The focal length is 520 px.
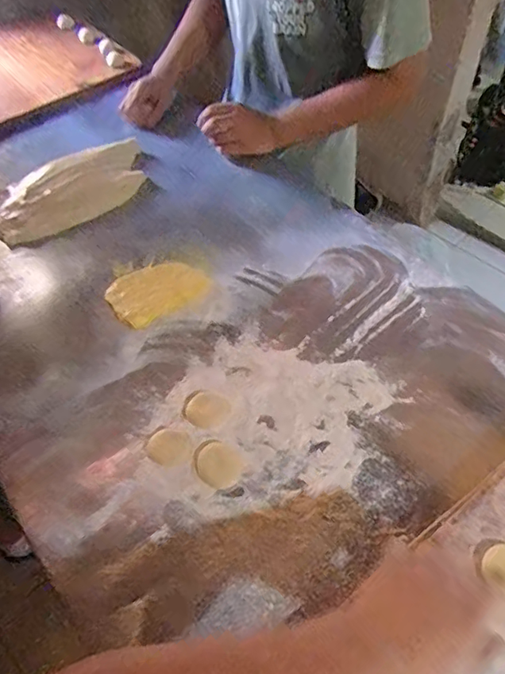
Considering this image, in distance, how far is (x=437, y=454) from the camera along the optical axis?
2.000 feet

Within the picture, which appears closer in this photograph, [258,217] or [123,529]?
[123,529]

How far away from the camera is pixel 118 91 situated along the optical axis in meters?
1.047

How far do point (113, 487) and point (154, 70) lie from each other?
0.861 m

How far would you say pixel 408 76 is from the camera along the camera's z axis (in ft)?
5.709

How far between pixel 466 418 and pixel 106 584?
451mm

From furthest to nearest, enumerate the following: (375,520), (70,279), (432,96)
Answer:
(432,96)
(70,279)
(375,520)

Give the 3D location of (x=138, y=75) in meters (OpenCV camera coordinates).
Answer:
(-0.226, -0.517, 1.037)

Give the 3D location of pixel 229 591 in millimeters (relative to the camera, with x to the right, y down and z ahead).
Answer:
(-23, 253, 510)

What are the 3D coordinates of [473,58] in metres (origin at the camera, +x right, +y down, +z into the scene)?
(0.727, -0.916, 1.750)

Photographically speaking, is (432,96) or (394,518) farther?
(432,96)

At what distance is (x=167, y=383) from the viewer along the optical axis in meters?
0.663

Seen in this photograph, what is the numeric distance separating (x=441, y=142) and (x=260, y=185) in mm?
1356

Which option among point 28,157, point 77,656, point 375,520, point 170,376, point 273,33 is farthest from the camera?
point 28,157

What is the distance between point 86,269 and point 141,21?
0.927 m

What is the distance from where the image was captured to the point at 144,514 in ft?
1.832

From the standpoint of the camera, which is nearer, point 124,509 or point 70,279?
point 124,509

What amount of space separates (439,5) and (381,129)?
39.9 cm

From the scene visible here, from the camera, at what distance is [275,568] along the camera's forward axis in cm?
52.0

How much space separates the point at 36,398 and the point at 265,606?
384 millimetres

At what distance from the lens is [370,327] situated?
71.4cm

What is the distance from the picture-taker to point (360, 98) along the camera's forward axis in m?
1.011

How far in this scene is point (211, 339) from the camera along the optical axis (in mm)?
705
